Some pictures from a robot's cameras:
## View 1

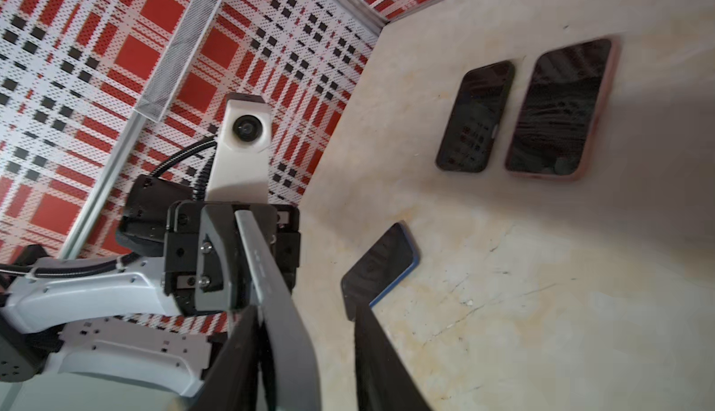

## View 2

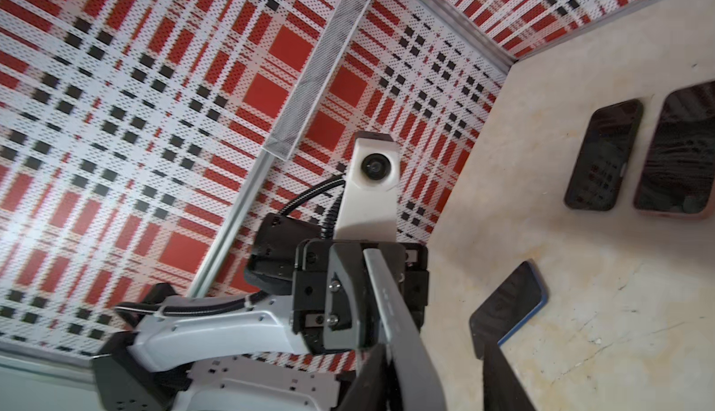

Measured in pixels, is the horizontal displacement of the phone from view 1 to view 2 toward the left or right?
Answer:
Right.
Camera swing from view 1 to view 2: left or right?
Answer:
Left.
